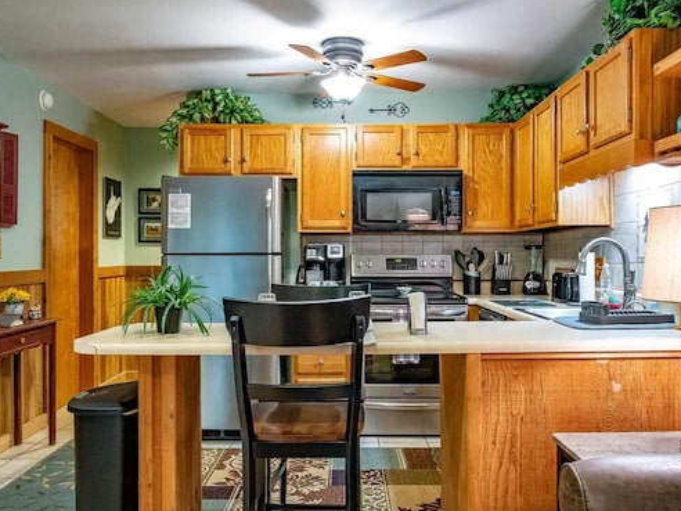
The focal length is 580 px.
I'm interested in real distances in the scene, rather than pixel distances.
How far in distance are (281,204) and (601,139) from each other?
202 cm

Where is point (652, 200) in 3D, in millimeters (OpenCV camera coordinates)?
(1516, -269, 2825)

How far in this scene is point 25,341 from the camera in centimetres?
325

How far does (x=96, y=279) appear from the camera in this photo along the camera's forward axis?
4.76m

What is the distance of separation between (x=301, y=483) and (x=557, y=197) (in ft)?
7.00

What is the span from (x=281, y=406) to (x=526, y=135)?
8.86 feet

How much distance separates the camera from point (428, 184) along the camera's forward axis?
417cm

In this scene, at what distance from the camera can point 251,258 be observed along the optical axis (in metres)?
3.75

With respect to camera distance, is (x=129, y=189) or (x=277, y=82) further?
(x=129, y=189)

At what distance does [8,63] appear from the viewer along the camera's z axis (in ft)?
11.9

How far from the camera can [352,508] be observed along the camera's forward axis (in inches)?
71.8

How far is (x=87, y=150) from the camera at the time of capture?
185 inches

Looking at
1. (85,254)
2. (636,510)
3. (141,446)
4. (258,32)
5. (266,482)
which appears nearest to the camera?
(636,510)

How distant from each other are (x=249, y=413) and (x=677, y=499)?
1.12 metres

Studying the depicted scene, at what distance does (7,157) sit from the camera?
140 inches

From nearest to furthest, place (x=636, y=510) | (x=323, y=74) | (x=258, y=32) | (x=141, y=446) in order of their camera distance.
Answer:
1. (x=636, y=510)
2. (x=141, y=446)
3. (x=258, y=32)
4. (x=323, y=74)

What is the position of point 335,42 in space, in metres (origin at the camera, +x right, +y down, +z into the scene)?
(-0.03, -1.24, 3.36)

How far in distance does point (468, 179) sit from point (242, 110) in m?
1.72

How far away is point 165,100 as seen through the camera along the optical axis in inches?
180

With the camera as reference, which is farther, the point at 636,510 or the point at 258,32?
the point at 258,32

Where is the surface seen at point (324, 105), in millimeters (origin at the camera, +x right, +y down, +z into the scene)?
(-124, -1162, 4497)

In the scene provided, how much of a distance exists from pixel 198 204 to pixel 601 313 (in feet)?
8.32

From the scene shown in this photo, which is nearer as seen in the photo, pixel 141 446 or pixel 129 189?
pixel 141 446
